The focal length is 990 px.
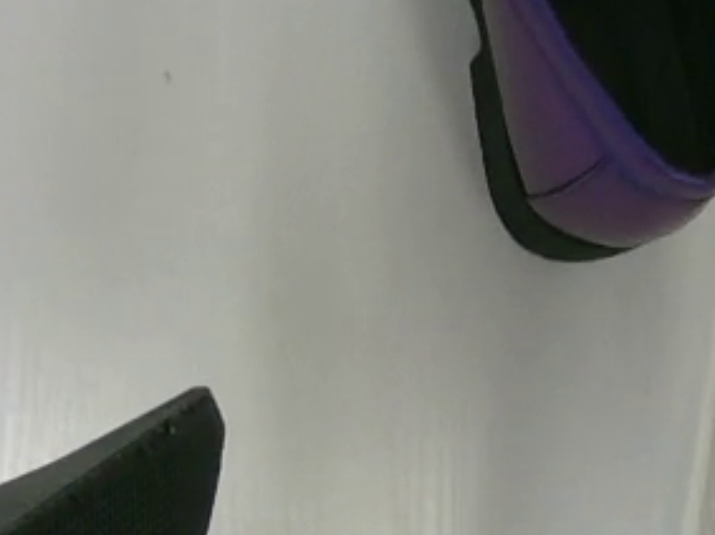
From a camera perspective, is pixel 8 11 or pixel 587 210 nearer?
pixel 587 210

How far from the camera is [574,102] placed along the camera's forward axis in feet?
0.962

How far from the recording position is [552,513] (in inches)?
14.85

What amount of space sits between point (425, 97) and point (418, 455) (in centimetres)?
13.6

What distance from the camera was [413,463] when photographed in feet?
1.216

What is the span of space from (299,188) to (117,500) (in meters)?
0.260

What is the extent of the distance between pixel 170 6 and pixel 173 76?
0.026 m

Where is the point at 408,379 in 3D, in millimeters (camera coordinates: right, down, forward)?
(20, 42, 372)

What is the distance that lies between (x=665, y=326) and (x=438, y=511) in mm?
117

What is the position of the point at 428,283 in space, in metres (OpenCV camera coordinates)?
(0.027, 0.006, 0.376)

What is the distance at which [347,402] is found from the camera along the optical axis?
36.8 centimetres

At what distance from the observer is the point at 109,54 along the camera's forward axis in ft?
1.199

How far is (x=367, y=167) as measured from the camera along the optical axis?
376 millimetres

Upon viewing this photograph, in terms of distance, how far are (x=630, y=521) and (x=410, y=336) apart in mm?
116

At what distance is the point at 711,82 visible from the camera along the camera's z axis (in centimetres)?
31.1

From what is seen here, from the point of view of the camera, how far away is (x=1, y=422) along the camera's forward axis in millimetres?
352

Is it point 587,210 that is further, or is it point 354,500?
point 354,500

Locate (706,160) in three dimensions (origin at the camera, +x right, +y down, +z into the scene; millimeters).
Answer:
(111, -34, 303)

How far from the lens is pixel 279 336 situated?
367 mm

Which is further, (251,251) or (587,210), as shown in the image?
(251,251)

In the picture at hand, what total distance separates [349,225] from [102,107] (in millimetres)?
95
